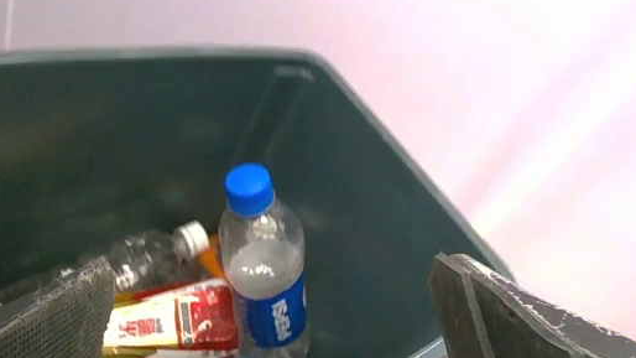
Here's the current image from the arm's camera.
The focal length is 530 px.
- In cm, what is the displacement from the camera's optical center to the blue-capped bottle? Use the axes x right, y down, z forward.
= -3.3, 3.6, 35.6
